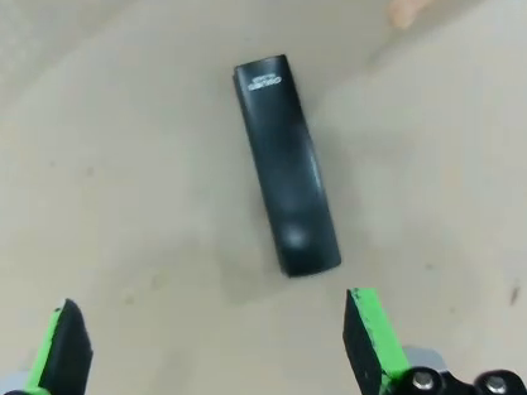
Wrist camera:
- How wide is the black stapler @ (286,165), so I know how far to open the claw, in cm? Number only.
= 2.9
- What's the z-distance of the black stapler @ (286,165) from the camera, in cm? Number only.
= 21.4
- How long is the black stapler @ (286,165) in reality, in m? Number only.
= 0.108
